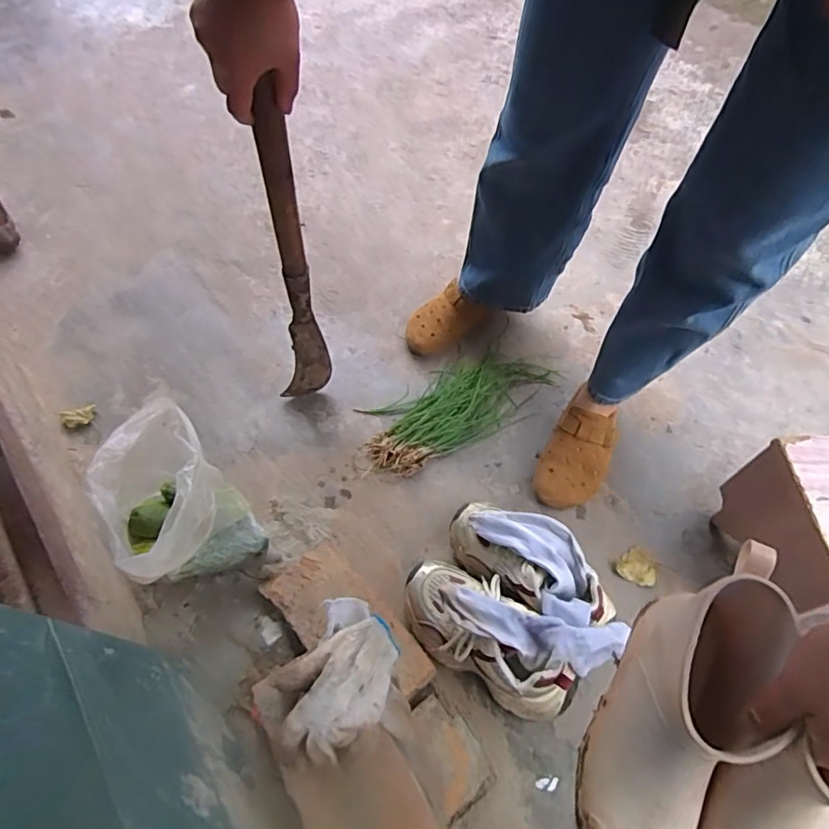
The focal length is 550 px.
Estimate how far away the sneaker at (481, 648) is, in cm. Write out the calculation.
Opposite edges: (417, 565), (557, 716)
Real size across the view ≈ 26.4 cm
Size in pixels = √((557 − 417)² + (716 − 565)²) = 206 px
Depth = focal length × real size / size in pixels = 550 × 26.4 / 206 = 70.5 cm
